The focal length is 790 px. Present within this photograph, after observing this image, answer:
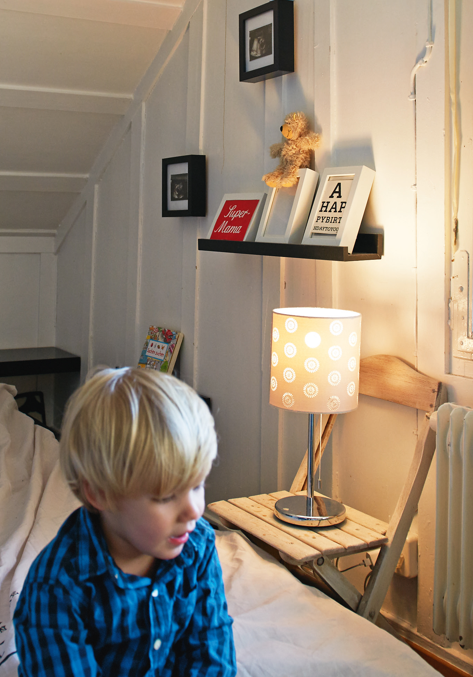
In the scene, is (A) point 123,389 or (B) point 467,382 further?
(B) point 467,382

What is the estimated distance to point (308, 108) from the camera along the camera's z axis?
2338mm

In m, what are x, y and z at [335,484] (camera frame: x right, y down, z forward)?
(0.28, 0.41, 2.29)

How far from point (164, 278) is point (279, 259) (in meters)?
0.78

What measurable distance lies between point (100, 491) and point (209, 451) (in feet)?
0.51

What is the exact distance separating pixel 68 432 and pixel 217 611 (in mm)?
374

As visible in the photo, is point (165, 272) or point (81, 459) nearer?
point (81, 459)

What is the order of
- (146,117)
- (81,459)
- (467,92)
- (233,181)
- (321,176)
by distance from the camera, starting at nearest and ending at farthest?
1. (81,459)
2. (467,92)
3. (321,176)
4. (233,181)
5. (146,117)

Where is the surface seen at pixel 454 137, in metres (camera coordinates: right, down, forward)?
(0.51, -0.48, 1.89)

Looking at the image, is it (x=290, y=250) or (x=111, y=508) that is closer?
(x=111, y=508)

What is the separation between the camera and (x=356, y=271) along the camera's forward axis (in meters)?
2.19

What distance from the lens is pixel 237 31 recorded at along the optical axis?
2649 mm

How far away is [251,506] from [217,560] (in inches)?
33.4

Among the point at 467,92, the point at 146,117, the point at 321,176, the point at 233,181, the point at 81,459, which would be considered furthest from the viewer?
the point at 146,117

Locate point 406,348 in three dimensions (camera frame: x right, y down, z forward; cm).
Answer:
(43, 2, 207)

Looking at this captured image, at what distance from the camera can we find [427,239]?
1.98m

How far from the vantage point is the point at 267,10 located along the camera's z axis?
238 centimetres

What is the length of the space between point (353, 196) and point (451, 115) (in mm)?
312

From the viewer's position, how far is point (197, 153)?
113 inches

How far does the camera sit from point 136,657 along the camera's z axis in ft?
3.67

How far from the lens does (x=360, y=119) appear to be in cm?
215

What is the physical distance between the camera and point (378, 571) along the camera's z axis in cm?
190

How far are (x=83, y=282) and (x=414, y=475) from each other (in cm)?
233
